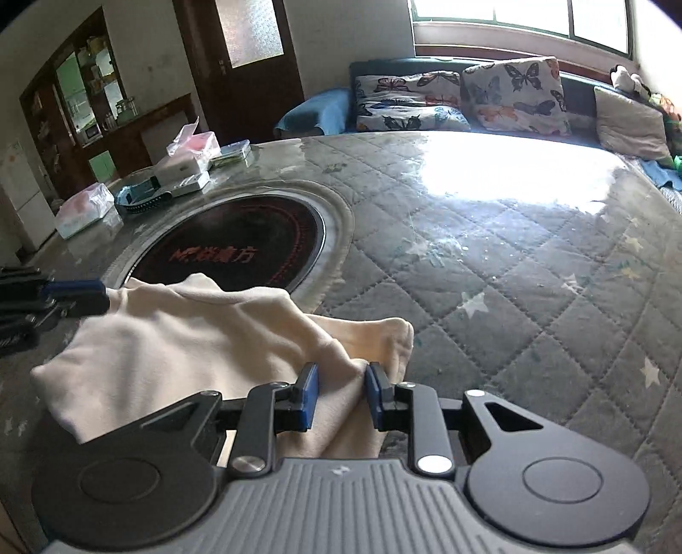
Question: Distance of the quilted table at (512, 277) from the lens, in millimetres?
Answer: about 214 mm

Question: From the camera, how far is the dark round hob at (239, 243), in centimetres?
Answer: about 30.9 cm

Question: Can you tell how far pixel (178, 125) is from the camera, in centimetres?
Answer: about 203.6 cm

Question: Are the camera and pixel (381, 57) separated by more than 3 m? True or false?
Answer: false

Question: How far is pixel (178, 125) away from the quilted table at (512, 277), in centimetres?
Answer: about 270.1 cm

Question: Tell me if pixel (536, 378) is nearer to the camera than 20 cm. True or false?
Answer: true

